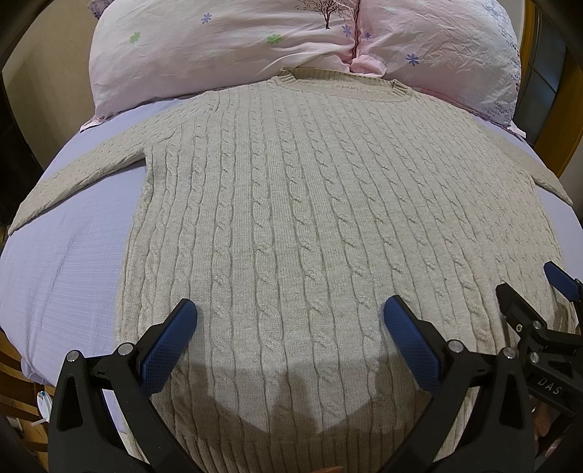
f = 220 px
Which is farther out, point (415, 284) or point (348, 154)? point (348, 154)
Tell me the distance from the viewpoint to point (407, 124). 202mm
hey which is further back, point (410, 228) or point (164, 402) point (410, 228)
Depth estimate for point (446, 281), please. 104mm
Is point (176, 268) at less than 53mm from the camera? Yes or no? no
